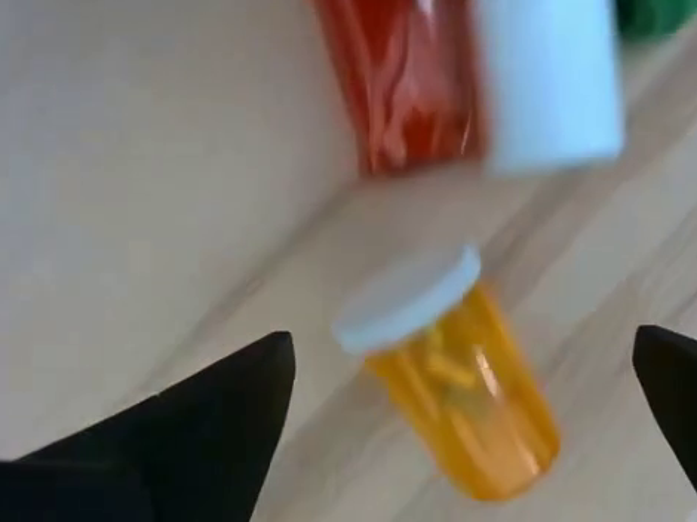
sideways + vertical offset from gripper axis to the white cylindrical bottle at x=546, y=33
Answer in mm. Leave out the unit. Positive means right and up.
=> (22, 68)
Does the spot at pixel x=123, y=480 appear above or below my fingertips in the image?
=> below
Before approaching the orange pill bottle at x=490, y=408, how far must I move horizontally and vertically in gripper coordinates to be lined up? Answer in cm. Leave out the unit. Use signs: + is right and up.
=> (1.0, -2.8)
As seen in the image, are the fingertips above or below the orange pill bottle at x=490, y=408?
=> above
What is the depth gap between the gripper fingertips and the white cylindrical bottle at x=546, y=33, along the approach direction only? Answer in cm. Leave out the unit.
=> 3.3
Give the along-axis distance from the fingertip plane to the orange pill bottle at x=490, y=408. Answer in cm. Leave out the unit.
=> 1.3
